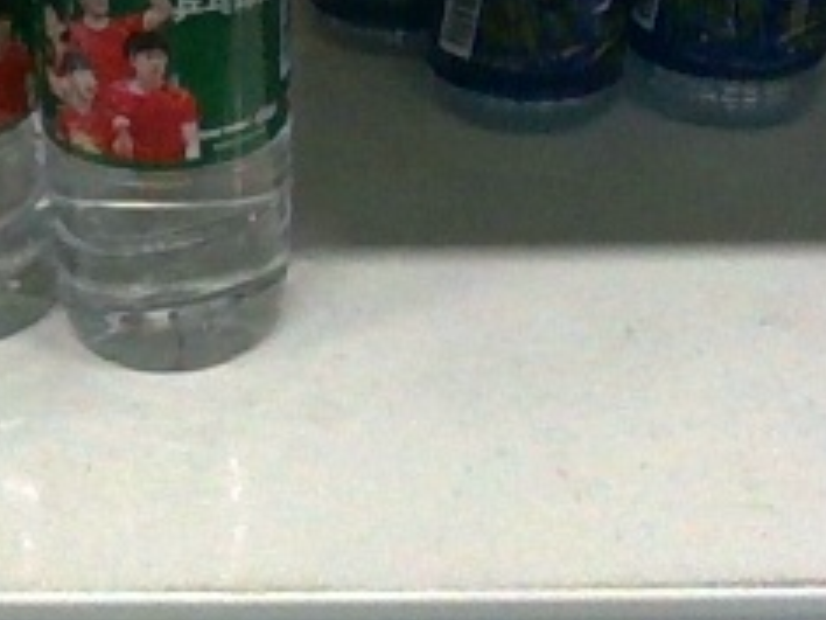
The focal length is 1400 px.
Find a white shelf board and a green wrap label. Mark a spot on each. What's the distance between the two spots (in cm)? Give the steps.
White shelf board: pixel (610, 446), depth ≈ 33.9 cm
Green wrap label: pixel (166, 68), depth ≈ 31.5 cm
Gap across the image ≈ 13.9 cm
Depth gap = 33.9 − 31.5 = 2.4 cm
Total distance = √(gap across the image² + depth gap²) = √(13.9² + 2.4²) = 14.1 cm
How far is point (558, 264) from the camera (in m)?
0.410
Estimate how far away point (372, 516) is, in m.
0.319
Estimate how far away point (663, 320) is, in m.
0.386
